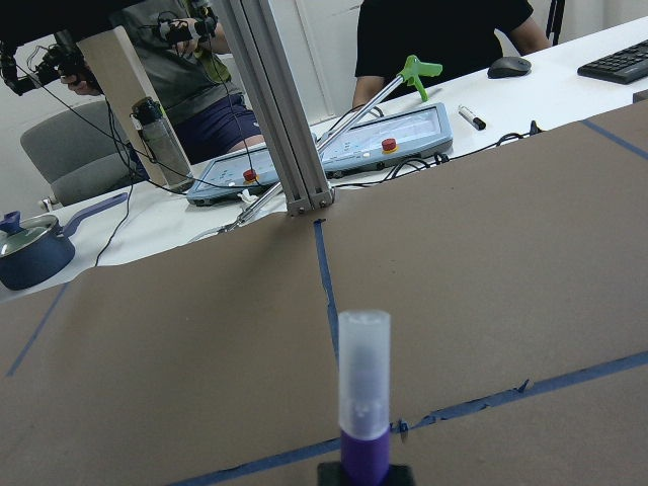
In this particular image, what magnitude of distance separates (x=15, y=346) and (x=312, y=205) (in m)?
0.43

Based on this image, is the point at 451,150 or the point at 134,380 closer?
the point at 134,380

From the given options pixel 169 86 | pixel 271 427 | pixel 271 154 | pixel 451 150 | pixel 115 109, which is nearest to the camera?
pixel 271 427

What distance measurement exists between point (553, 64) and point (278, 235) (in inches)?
36.85

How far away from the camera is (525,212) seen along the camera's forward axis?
528mm

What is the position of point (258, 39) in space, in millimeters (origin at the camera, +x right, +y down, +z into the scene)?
(-78, -236, 548)

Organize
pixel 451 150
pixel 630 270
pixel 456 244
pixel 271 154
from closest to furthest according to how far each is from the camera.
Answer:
pixel 630 270 → pixel 456 244 → pixel 271 154 → pixel 451 150

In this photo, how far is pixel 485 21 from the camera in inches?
55.68

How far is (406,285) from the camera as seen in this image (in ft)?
1.59

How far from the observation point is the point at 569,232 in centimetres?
47.7

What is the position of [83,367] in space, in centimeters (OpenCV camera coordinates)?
(-27.4, 14.2, 53.0)

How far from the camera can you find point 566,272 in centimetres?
43.1

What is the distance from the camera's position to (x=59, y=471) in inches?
16.25

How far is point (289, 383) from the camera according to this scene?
0.42 metres

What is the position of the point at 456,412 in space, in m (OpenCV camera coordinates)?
(0.097, 0.127, 0.347)

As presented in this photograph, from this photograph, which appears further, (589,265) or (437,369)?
(589,265)

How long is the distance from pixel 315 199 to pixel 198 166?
744 mm

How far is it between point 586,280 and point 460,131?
0.65m

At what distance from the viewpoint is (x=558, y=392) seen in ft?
1.10

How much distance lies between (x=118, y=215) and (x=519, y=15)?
1303mm

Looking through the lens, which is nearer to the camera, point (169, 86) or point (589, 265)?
point (589, 265)

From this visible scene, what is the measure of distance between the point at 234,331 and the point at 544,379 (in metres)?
0.30

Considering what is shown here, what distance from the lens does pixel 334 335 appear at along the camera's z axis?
1.485 ft
